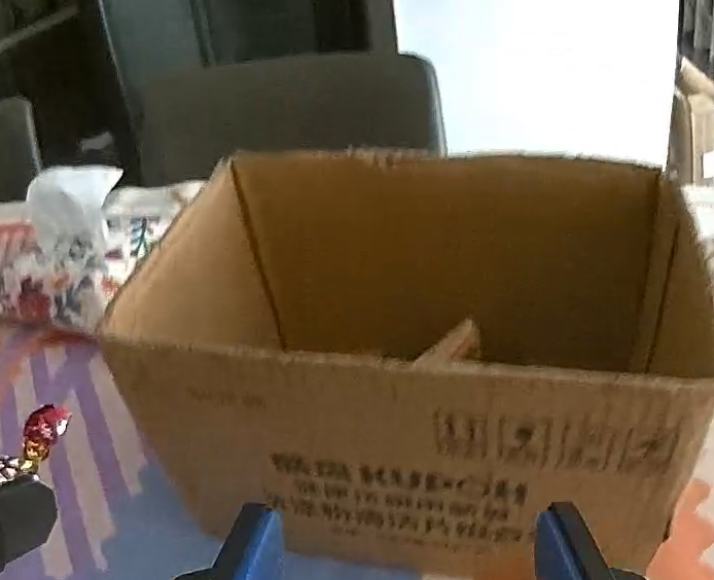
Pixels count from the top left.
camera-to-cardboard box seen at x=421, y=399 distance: 0.198 metres
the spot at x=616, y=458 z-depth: 0.192 metres
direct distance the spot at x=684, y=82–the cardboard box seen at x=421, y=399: 1.398 metres
